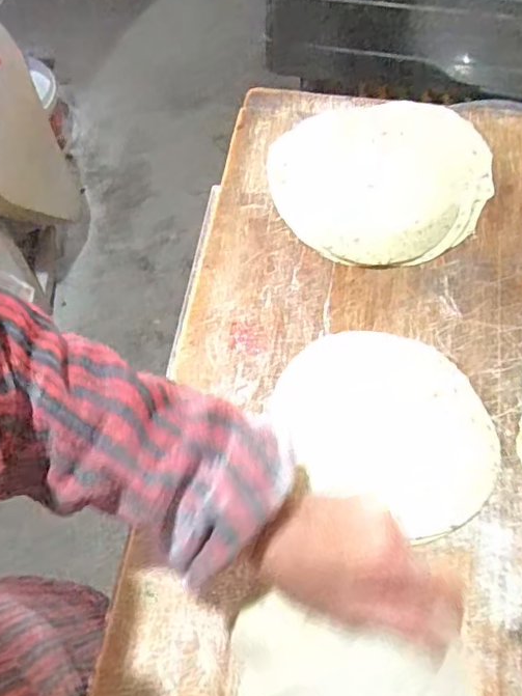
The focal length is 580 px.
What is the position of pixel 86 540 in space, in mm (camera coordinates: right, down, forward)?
(-382, 422, 1284)

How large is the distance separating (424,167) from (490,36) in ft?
1.866

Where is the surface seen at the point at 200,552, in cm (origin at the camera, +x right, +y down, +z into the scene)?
(-3.1, 10.4, 30.0)

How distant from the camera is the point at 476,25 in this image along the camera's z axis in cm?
91.5

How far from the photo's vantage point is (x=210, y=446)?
1.035ft

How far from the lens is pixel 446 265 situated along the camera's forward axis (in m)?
0.506

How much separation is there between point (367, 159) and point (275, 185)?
8.7 cm

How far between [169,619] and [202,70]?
1.776m

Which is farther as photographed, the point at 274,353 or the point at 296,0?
the point at 296,0

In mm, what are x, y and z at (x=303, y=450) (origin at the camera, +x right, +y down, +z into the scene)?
(32, 78, 446)

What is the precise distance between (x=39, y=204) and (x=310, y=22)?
2.198 ft

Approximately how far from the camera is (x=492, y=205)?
528 mm

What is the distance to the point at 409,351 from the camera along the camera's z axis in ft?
1.540

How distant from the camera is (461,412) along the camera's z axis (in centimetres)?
44.9

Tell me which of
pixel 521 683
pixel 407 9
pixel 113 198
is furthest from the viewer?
pixel 113 198

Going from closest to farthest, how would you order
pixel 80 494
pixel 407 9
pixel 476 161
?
pixel 80 494 < pixel 476 161 < pixel 407 9

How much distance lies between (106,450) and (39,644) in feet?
0.622

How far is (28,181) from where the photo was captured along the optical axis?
3.952ft

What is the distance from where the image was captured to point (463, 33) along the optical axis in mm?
934

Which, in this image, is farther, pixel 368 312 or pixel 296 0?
pixel 296 0

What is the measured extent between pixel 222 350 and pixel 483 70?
81.0cm

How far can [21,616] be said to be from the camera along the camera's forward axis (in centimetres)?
40.1

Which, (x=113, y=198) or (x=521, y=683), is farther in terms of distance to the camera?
(x=113, y=198)
